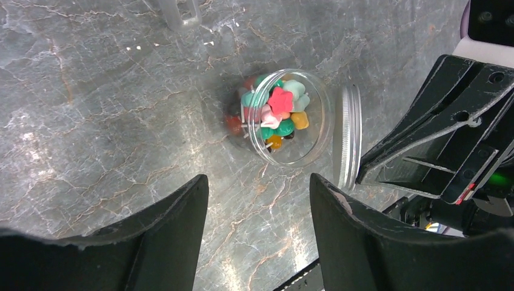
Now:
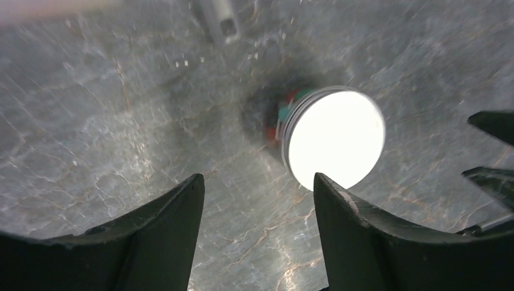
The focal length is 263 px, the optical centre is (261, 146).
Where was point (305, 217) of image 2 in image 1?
[270, 206]
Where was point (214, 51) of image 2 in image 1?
[169, 35]
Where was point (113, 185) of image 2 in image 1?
[53, 193]
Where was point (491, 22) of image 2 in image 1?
[397, 24]
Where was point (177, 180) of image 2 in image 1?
[135, 180]
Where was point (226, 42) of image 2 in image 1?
[183, 25]
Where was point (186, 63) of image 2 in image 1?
[139, 47]
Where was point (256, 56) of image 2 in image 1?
[212, 42]
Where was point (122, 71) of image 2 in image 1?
[59, 53]
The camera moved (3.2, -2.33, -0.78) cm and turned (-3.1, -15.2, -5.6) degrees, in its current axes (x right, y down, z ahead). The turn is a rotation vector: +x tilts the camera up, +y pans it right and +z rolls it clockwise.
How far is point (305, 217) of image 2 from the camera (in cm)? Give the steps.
Same point in image 1: (270, 206)
Lens distortion: small
Without the rotation = (270, 206) rotated by (3.1, 15.2, 5.6) degrees = (336, 197)
Shift in x = 336 − 305 = 31 px
Pixels from centre = 336 − 261 = 75 px
Depth = (focal length × move right − pixels from centre × move ahead) / shift = (263 × 3.2 − 75 × (-0.78)) / 31 = (841.6 − (-58.5)) / 31 = 900.1 / 31 = 29.0 cm
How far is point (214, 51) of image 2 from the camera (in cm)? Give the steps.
Same point in image 1: (169, 35)
Lens distortion: small
Without the rotation = (169, 35) rotated by (3.1, 15.2, 5.6) degrees = (252, 19)
Shift in x = 252 − 214 = 38 px
Pixels from centre = 252 − 261 = -9 px
Depth = (focal length × move right − pixels from centre × move ahead) / shift = (263 × 3.2 − (-9) × (-0.78)) / 38 = (841.6 − 7.02) / 38 = 834.58 / 38 = 22.0 cm
